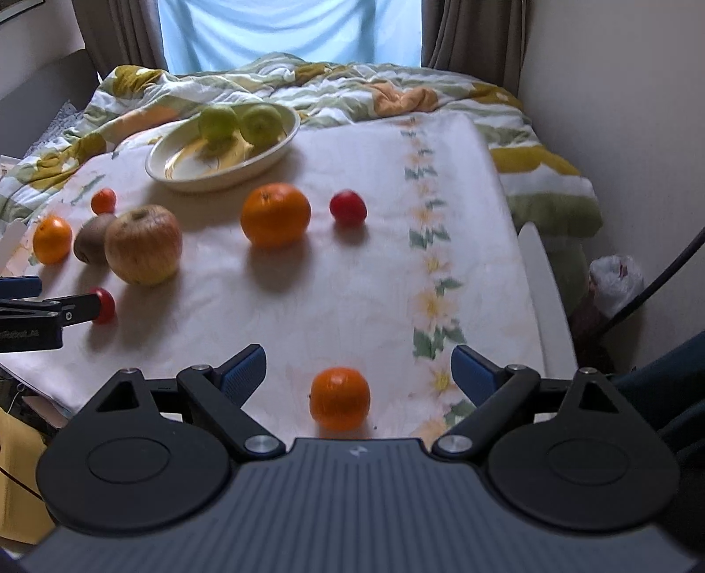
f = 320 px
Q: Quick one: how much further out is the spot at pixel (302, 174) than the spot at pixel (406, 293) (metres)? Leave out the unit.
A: 0.100
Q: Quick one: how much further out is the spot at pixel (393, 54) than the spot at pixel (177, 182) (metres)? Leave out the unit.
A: 1.035
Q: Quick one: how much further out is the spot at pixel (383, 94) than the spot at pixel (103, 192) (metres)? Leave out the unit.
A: 0.541
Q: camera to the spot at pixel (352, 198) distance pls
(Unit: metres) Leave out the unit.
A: 0.274
